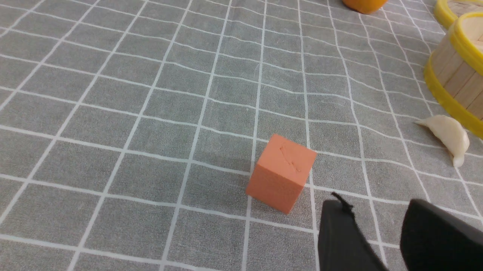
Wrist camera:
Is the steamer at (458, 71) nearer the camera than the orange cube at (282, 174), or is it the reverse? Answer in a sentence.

That's the orange cube.

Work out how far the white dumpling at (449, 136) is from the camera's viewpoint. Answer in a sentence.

It's 34.1 centimetres away.

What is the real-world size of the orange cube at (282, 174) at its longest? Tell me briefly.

Approximately 4.9 centimetres.

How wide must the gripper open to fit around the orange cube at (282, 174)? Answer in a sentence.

My estimate is 3.4 centimetres.

